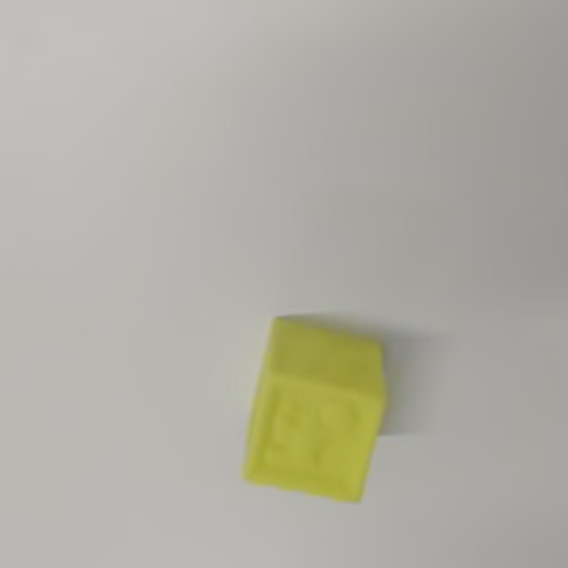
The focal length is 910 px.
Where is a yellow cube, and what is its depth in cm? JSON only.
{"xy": [319, 407], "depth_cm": 40.1}
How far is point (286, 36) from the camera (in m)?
0.414
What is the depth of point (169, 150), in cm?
42.8
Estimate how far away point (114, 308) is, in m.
0.448
